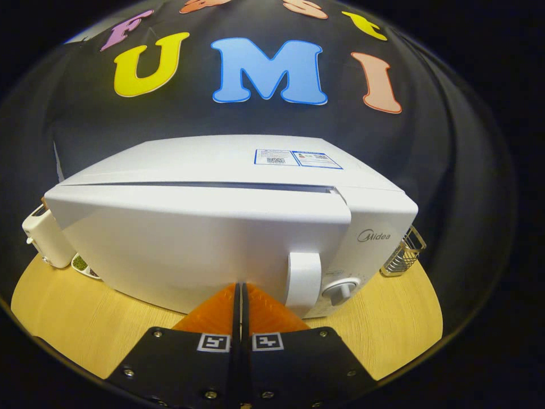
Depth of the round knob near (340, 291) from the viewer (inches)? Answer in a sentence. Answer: Looking through the camera, the round knob near (340, 291) is about 6.0 inches away.
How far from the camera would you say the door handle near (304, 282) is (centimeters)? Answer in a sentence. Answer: The camera is separated from the door handle near (304, 282) by 10.9 centimeters.
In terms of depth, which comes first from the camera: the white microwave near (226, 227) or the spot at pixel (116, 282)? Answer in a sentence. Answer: Between the spot at pixel (116, 282) and the white microwave near (226, 227), the nearer to the camera turns out to be the white microwave near (226, 227).
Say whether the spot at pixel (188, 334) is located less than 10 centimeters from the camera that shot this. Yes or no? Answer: yes
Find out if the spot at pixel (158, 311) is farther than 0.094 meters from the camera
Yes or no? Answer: yes
